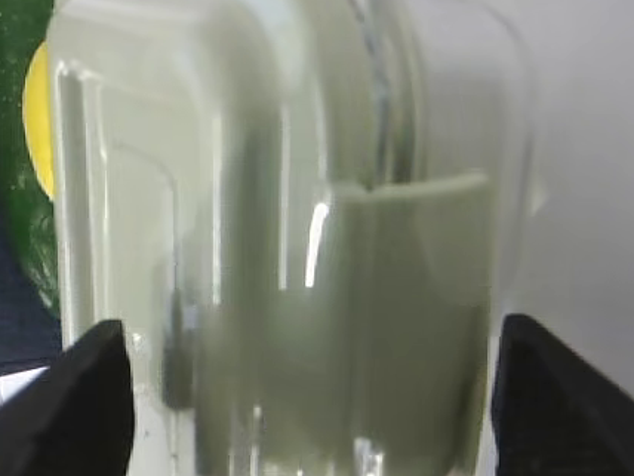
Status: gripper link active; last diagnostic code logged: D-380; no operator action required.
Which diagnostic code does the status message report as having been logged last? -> The last diagnostic code logged was D-380.
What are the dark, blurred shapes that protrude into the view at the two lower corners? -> The gripper's fingertips
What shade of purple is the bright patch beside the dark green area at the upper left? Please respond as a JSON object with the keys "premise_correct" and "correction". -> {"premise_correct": false, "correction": "The bright patch beside the dark green area is yellow, not purple."}
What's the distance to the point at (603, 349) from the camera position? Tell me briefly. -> About 127 millimetres from the camera.
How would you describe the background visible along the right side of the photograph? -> The background on the right is a plain, pale grey surface.
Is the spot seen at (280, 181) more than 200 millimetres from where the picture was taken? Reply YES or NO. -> NO
